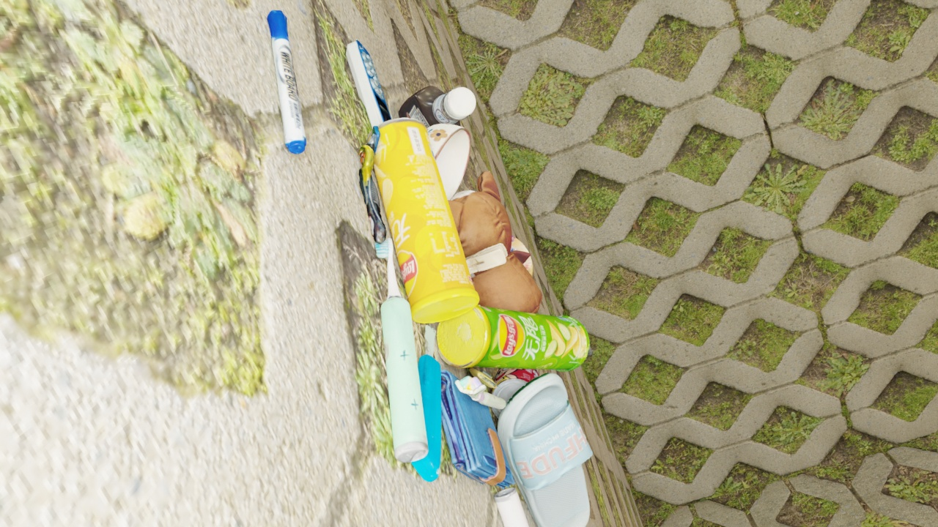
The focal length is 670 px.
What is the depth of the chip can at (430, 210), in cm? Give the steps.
Edges: (388, 120), (450, 319)
True span parallel to the image plane ≈ 21.9 cm
Span in pixels = sqrt((450 - 388)^2 + (319 - 120)^2) = 208 px
Distance = focal length * true span / span in pixels = 670 * 21.9 / 208 = 70.5 cm
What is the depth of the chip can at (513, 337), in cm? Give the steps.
Edges: (437, 335), (589, 340)
True span parallel to the image plane ≈ 18.0 cm
Span in pixels = sqrt((589 - 437)^2 + (340 - 335)^2) = 152 px
Distance = focal length * true span / span in pixels = 670 * 18.0 / 152 = 79.3 cm
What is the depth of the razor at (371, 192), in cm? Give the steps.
Edges: (372, 127), (381, 243)
True span parallel to the image plane ≈ 11.4 cm
Span in pixels = sqrt((381 - 372)^2 + (243 - 127)^2) = 116 px
Distance = focal length * true span / span in pixels = 670 * 11.4 / 116 = 65.8 cm
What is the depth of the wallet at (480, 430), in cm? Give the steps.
Edges: (450, 373), (487, 484)
True span parallel to the image plane ≈ 11.9 cm
Span in pixels = sqrt((487 - 450)^2 + (484 - 373)^2) = 117 px
Distance = focal length * true span / span in pixels = 670 * 11.9 / 117 = 68.1 cm
